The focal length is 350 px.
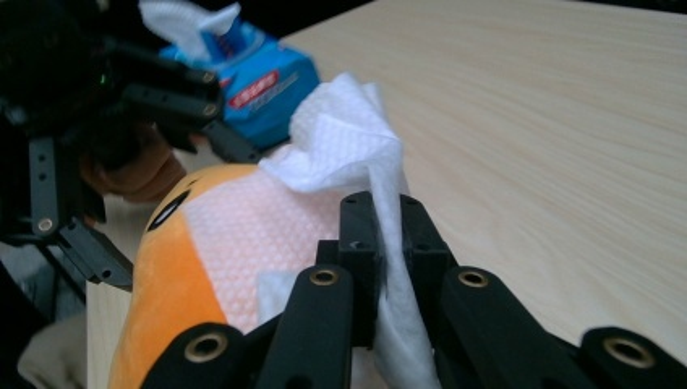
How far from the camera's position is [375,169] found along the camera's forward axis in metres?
0.098

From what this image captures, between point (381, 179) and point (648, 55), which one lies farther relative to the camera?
point (648, 55)

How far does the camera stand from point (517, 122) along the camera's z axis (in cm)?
28.9

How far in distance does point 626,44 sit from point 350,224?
0.407 meters

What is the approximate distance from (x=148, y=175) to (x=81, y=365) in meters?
0.208

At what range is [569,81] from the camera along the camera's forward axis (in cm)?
31.7

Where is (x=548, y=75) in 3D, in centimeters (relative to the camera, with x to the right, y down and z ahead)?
(19.4, -11.3, 33.1)

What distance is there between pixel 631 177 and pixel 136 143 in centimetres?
31.3

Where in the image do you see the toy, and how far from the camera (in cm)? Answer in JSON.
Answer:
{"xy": [162, 299], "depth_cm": 9.2}

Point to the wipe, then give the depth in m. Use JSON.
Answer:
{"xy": [341, 138], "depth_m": 0.107}

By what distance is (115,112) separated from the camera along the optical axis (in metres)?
0.176

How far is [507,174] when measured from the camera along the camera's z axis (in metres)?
0.249

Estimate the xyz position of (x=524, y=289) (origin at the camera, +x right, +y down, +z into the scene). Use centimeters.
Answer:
(9.6, 5.0, 18.7)

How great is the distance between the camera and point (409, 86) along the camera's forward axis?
368 millimetres

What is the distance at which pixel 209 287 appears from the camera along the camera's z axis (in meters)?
0.089

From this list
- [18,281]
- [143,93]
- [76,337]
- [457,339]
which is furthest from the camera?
[18,281]

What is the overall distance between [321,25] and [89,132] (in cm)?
47.7

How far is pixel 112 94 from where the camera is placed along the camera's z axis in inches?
6.90

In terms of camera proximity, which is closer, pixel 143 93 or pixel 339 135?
pixel 339 135
